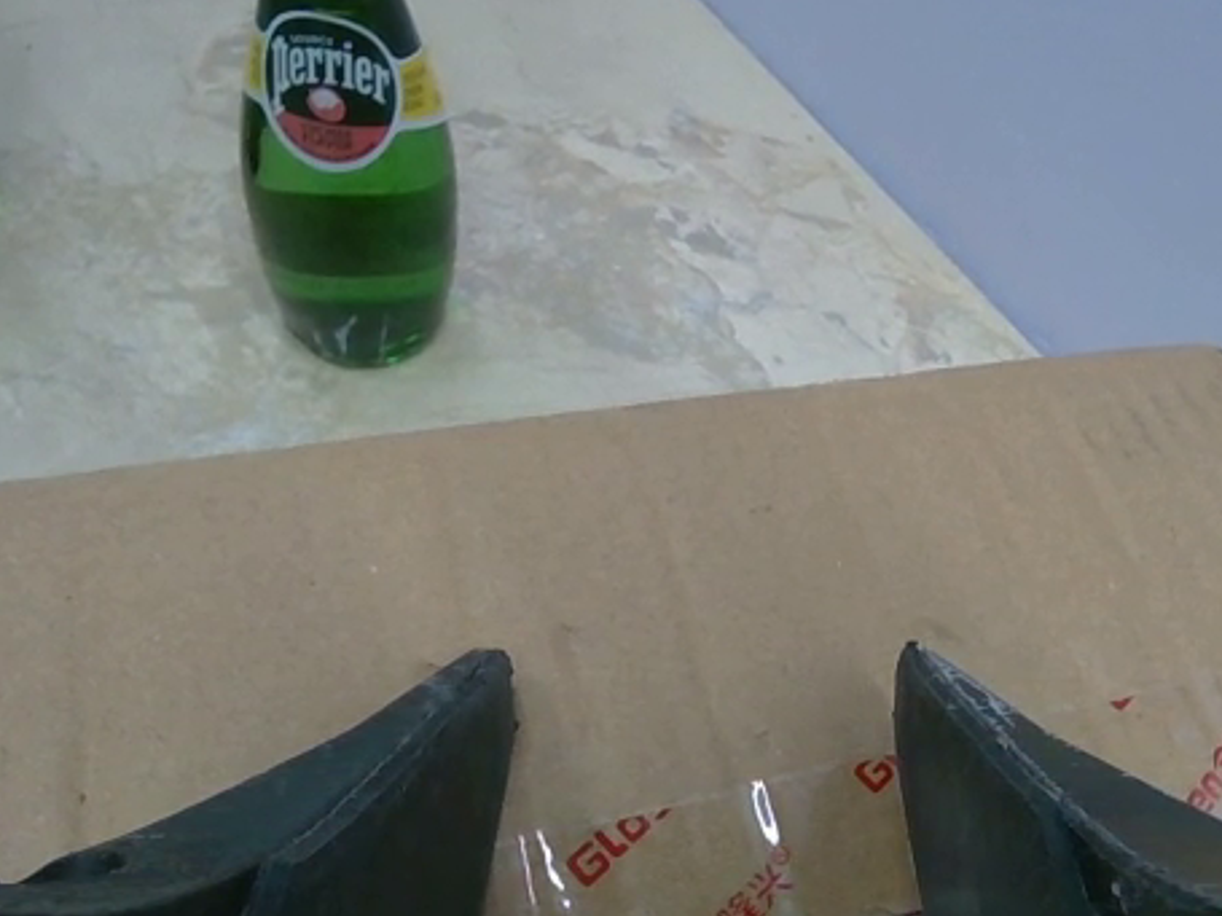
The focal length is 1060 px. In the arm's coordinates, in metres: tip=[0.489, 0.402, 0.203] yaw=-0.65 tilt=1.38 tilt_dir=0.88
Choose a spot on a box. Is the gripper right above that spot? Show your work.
Box: at (73, 656)
Spot straight below the gripper: (686, 681)
Offset right in the picture ≈ -0.082 m
Offset up in the picture ≈ -0.002 m
Picture right, in the arm's axes = (cos(yaw), sin(yaw)) = (cos(-0.65), sin(-0.65)) = (0.796, -0.605)
Picture up, in the arm's axes = (-sin(yaw), cos(yaw)) = (0.605, 0.796)
Move = offset right × picture right + offset up × picture up = -0.082 × (0.796, -0.605) + (-0.002) × (0.605, 0.796) = (-0.066, 0.048) m
New position = tip + move = (0.489, 0.402) + (-0.066, 0.048) = (0.423, 0.450) m
Length of the move = √((-0.066)² + 0.048²) = 0.082 m
Lined up (within 0.02 m)? 0.082 ≥ 0.02, so no
